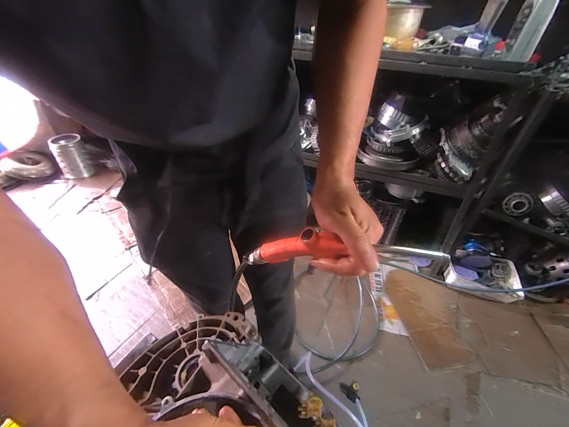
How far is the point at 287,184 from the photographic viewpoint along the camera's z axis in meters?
0.524

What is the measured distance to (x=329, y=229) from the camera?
28.8 cm

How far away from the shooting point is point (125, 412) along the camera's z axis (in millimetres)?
203

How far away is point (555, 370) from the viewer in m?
1.041

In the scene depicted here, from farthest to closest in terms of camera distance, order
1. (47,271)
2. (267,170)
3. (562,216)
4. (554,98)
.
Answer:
(562,216) → (554,98) → (267,170) → (47,271)

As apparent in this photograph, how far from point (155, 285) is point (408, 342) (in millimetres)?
1068

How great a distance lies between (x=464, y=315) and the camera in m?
1.180

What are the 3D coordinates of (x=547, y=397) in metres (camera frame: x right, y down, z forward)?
(0.948, 0.661, 0.973)

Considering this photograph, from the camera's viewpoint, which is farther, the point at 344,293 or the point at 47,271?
the point at 344,293

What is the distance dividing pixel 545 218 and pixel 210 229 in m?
1.267

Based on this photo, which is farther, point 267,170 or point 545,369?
point 545,369

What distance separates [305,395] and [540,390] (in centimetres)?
111.5

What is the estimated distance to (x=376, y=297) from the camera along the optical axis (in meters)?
1.204

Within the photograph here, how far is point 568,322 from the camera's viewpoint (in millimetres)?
1220

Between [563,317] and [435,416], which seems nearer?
[435,416]

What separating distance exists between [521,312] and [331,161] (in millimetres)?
1446

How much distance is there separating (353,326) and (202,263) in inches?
31.24

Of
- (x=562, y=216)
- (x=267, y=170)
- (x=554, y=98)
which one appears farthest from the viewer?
(x=562, y=216)

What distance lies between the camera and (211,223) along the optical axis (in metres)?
0.499

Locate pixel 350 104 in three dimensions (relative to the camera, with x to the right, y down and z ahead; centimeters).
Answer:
(7.9, -13.0, 32.2)

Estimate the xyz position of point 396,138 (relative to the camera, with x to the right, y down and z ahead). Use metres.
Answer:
(0.438, -0.295, 1.059)

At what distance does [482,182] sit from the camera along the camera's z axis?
105.3cm

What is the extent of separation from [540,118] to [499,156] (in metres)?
0.163
